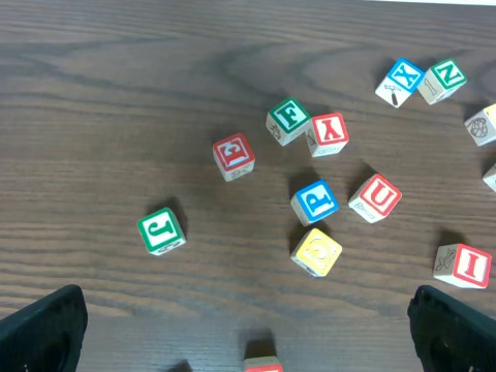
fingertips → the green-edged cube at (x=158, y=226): 0.20 metres
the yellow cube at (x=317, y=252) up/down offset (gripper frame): Down 0.10 metres
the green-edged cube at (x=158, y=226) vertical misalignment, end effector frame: Down 0.08 metres
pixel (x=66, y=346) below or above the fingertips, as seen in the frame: Below
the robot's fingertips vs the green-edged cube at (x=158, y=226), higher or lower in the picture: Lower
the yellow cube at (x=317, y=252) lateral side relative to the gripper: Right
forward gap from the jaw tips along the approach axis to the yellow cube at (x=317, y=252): 0.16 metres
